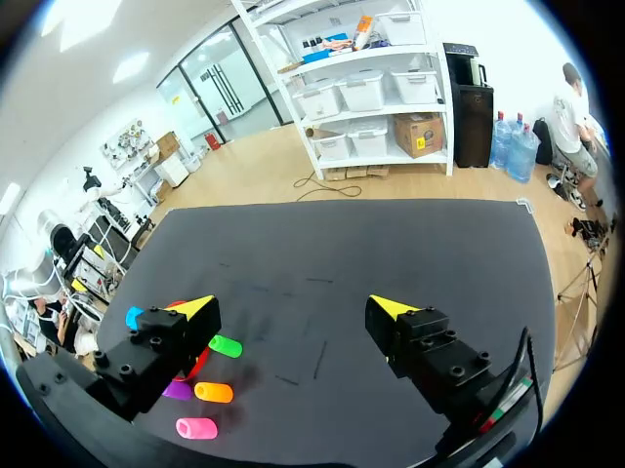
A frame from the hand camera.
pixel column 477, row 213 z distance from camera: 10.6in.
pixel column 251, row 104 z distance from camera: 130.8in.
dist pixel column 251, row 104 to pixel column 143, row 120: 100.6in.
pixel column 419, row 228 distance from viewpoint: 12.0in.
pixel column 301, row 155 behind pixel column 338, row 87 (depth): 43.4in.
